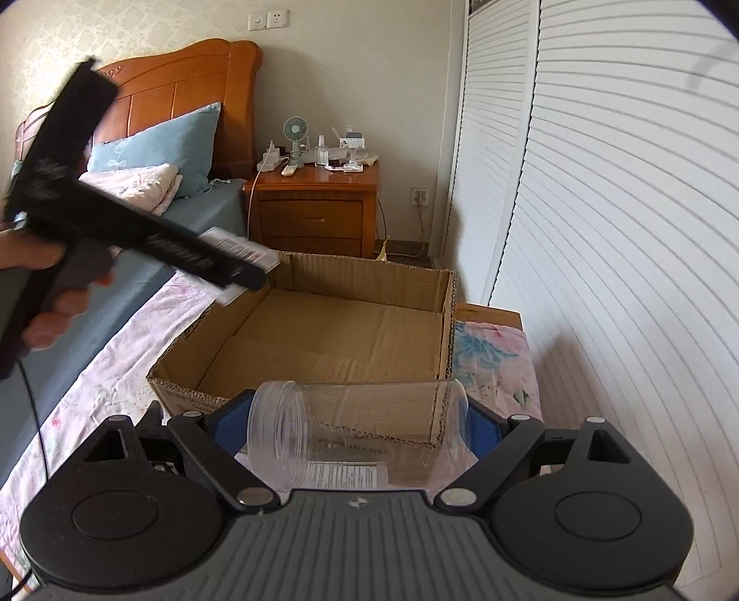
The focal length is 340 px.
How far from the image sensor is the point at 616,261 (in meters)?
0.341

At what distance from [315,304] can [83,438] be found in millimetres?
344

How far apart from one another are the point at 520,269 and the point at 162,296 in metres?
0.672

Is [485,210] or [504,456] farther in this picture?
[485,210]

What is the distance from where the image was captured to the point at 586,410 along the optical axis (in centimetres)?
39.3

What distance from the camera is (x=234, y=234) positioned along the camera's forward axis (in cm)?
113.1

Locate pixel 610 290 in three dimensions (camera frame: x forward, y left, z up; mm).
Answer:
(356, -325, 35)

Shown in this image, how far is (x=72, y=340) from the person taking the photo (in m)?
0.519

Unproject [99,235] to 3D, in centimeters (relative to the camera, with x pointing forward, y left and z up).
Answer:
(12.8, 12.5, 4.0)

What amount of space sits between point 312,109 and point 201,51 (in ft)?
1.897

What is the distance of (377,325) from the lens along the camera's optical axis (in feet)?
1.374

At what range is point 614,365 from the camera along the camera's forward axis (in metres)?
0.340

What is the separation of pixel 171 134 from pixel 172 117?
0.191 meters

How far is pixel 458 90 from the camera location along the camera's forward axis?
1.149 meters

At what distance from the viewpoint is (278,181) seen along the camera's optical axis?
3.671 feet

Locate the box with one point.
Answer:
(324, 324)

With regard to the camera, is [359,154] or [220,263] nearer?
[220,263]

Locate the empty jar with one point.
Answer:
[360,426]

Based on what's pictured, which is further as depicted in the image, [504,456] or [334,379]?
[334,379]
